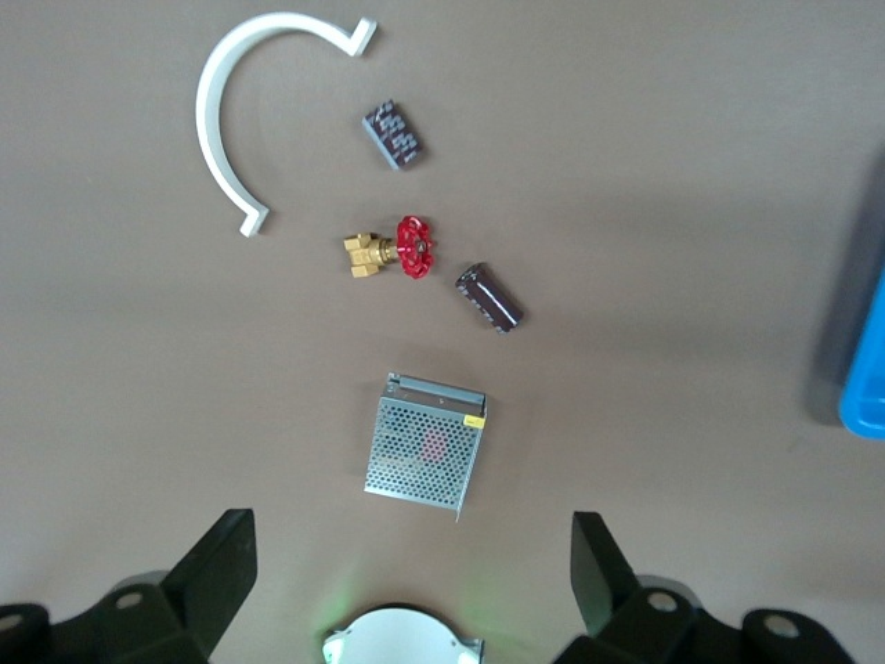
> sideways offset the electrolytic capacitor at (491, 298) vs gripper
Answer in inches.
Right 1.9 in.
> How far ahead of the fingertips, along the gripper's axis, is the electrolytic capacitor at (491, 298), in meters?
0.311 m.
